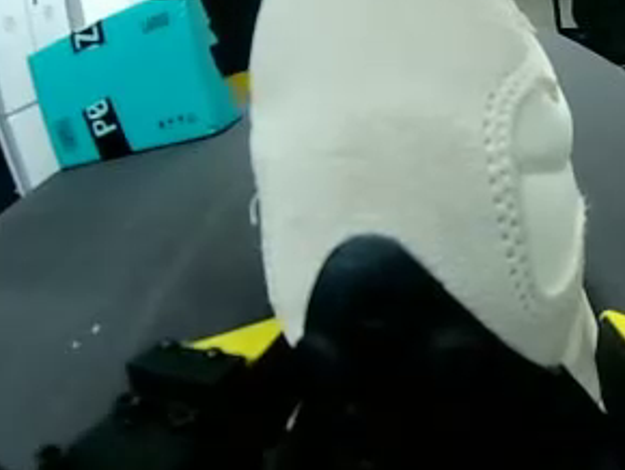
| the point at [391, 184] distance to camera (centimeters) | 7.4 |
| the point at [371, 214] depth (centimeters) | 7.6 |
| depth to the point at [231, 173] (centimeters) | 34.7 |
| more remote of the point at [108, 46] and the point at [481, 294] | point at [108, 46] |
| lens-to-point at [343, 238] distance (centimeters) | 7.9 |
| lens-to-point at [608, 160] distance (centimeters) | 20.4 |
